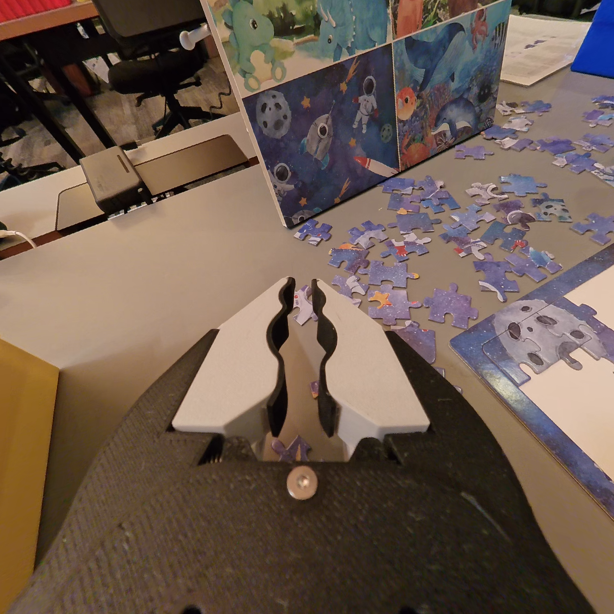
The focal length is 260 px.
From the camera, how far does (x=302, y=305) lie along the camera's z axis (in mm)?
217

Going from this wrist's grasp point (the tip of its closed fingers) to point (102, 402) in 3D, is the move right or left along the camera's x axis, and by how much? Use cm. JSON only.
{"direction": "left", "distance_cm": 15.2}

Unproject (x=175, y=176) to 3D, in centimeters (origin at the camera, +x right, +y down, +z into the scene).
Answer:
(-18.1, -18.0, 35.4)

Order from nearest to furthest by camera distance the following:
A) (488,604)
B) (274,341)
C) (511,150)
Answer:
(488,604) → (274,341) → (511,150)

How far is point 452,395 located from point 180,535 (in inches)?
2.75

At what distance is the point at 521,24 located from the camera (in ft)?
1.652

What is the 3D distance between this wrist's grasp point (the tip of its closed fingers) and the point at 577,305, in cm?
20.3

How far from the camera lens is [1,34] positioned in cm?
87.4

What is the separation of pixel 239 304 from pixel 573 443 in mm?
239

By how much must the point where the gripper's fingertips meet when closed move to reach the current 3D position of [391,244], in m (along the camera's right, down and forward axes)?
(0.079, -0.044, 0.089)

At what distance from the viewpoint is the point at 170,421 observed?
6.5 centimetres

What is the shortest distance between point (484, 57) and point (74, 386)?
0.501m

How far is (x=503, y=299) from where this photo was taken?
0.198 metres

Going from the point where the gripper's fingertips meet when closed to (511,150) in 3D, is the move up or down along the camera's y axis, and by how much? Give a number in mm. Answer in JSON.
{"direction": "up", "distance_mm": 167}

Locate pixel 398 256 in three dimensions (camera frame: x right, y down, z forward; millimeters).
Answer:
(83, -45, 233)

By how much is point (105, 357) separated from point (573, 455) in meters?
0.324

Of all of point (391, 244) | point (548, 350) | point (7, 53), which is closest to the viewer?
point (548, 350)

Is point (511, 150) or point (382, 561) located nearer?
point (382, 561)

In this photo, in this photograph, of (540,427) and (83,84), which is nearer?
(540,427)

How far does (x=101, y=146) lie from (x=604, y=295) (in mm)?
2881

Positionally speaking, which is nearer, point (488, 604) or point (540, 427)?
point (488, 604)

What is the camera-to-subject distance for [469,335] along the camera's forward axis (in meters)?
0.187

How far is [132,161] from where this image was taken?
1.274 feet

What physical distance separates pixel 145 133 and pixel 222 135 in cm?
232.9

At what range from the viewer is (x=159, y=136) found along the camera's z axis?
1.762 metres

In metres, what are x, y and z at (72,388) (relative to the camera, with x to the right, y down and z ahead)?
(-0.182, 0.063, 0.200)

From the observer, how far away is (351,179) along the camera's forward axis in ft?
0.894
